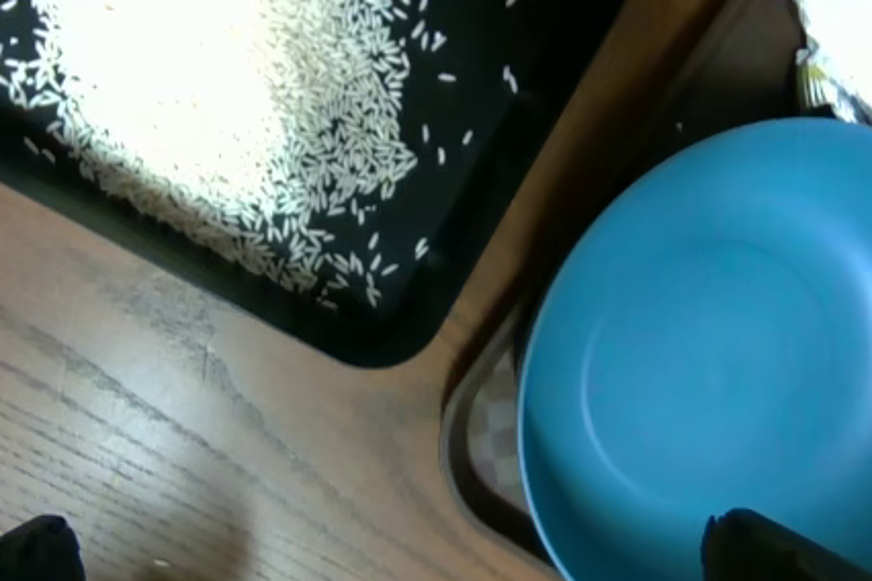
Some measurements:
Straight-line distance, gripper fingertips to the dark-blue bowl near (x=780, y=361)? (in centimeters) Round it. ~25 cm
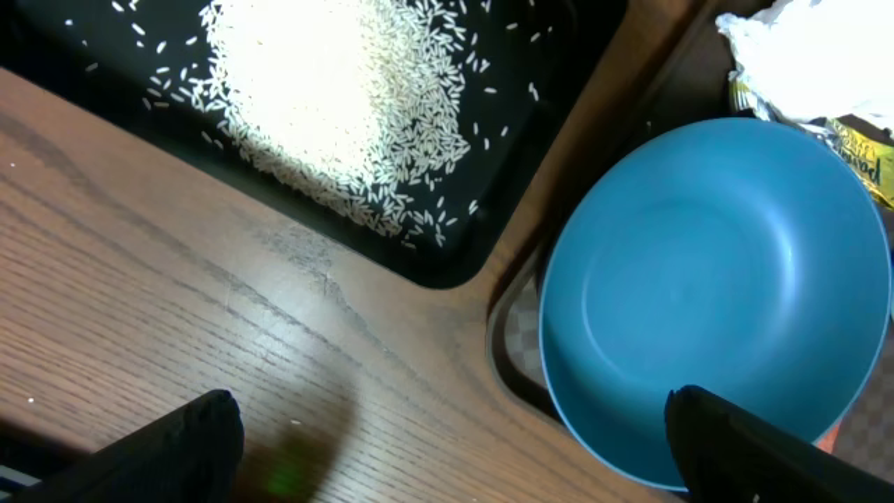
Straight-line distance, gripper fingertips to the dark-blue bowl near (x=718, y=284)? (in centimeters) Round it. ~26 cm
